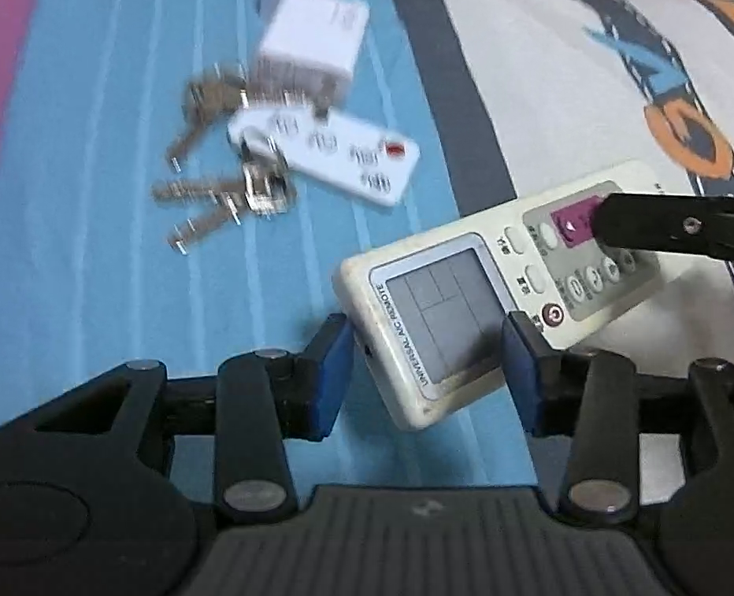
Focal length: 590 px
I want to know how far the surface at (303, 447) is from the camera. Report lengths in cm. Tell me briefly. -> Depth: 20.9 cm.
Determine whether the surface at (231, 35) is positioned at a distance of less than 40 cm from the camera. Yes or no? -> Yes
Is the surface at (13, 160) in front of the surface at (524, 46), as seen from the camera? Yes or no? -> Yes
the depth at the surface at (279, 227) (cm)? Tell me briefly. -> I'd estimate 24.5 cm.
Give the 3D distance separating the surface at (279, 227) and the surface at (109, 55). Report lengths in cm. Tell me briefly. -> roughly 13.2 cm
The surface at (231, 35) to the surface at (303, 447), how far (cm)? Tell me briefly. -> Around 21.3 cm.
